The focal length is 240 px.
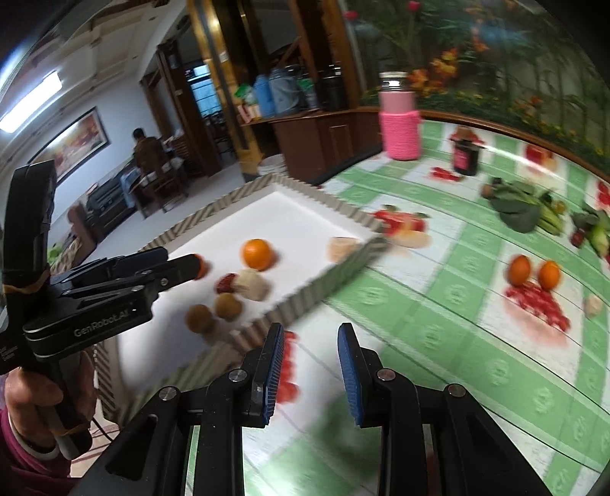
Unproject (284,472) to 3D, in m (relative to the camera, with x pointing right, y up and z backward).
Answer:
(-0.015, -0.139, -0.118)

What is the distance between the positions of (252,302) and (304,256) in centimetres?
7.7

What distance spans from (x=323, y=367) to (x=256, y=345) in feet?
0.192

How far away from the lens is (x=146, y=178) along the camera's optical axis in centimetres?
236.9

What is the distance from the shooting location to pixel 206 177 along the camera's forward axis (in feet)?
10.759

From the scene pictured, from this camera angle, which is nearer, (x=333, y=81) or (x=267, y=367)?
(x=267, y=367)

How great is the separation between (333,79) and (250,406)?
1517 millimetres

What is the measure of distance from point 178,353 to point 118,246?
3392 millimetres

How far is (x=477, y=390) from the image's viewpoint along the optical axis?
0.125m

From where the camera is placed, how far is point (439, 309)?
0.183 metres

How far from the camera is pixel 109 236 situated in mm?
2929

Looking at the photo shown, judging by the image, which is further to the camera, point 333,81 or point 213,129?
point 213,129

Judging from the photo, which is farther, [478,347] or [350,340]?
[478,347]

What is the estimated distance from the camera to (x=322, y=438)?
133mm

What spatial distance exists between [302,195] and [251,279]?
160mm

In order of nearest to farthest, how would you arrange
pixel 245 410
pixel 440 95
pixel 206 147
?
pixel 245 410, pixel 440 95, pixel 206 147

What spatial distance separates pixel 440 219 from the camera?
0.866 ft

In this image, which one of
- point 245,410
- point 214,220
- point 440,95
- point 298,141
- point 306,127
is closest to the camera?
point 245,410

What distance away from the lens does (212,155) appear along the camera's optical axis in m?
3.208

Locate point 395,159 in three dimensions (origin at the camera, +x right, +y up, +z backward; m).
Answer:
(0.182, 0.231, -0.423)

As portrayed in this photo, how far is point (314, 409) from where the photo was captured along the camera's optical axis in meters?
0.150

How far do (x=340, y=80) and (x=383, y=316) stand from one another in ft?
4.711

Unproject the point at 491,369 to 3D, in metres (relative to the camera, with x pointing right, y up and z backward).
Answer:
(0.145, -0.077, -0.131)
